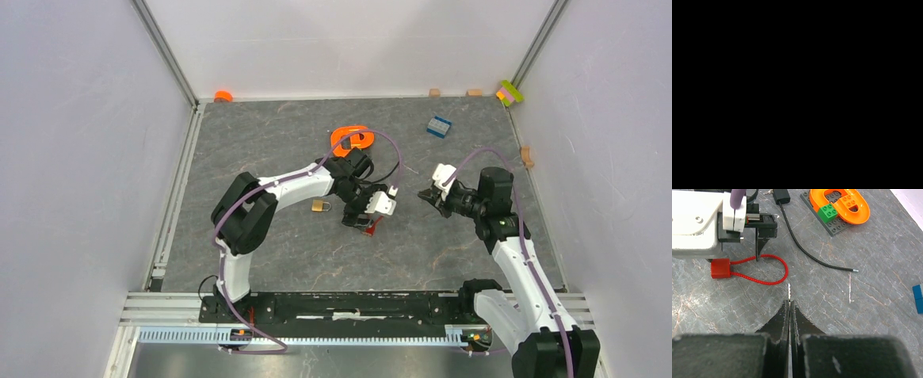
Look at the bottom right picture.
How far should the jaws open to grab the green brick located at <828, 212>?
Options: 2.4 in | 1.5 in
1.5 in
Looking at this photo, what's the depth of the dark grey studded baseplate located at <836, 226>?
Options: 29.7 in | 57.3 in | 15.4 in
15.4 in
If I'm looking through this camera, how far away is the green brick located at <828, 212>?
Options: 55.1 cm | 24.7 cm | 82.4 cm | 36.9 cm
36.9 cm
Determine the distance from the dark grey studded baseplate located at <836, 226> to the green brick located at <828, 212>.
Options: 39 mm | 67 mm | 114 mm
39 mm
